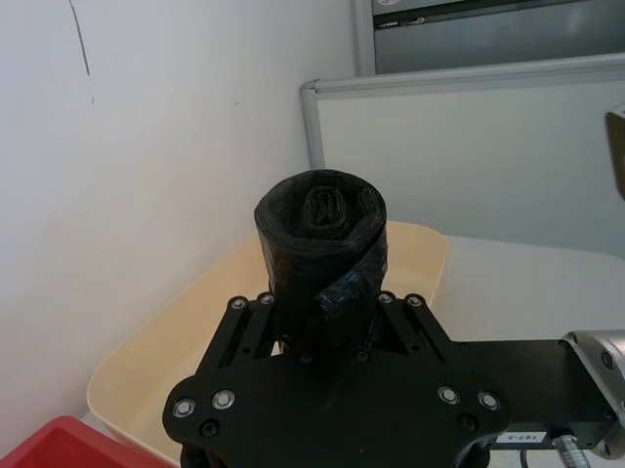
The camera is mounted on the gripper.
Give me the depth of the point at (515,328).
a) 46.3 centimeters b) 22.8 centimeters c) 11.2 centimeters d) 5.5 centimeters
a
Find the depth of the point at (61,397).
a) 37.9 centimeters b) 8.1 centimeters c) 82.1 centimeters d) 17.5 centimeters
a
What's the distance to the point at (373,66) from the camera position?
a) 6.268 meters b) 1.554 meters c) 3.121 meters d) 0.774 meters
d
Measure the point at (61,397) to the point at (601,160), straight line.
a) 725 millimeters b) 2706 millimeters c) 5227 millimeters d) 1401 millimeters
a
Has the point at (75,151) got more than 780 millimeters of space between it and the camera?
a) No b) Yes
a
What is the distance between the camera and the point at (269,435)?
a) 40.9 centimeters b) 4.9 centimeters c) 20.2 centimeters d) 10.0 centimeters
d
